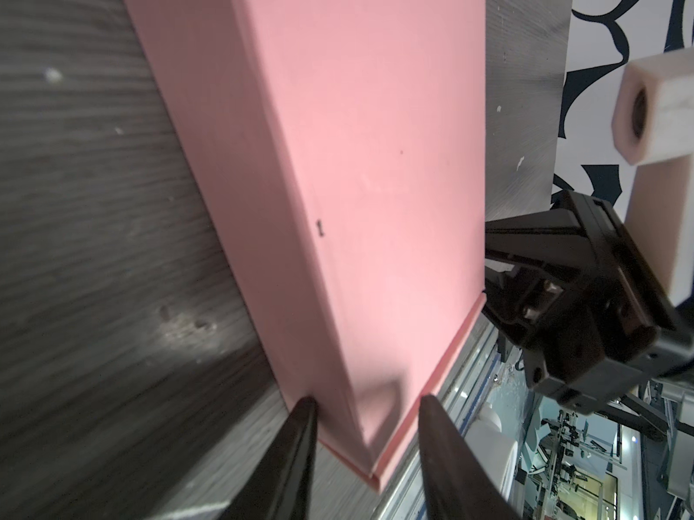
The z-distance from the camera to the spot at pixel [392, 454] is 9.6cm.
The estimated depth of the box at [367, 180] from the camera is 7.1cm.
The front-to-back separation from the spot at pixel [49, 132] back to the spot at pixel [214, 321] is 3.1cm.
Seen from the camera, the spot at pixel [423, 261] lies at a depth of 9.8cm.
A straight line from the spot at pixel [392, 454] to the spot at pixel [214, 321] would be 6.9cm long.
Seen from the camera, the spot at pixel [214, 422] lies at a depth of 9.5cm.
